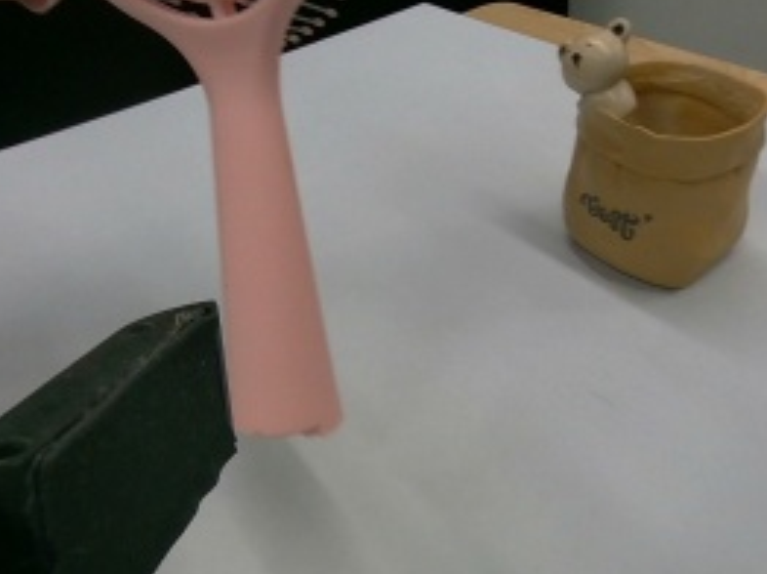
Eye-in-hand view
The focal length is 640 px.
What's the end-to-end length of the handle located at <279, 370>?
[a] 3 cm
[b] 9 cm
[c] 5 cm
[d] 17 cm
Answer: b
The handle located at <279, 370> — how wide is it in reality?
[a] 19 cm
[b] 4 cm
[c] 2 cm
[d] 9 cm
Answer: c
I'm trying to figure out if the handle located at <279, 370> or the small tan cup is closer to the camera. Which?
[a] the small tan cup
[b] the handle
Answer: b
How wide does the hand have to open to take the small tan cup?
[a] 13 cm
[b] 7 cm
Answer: b
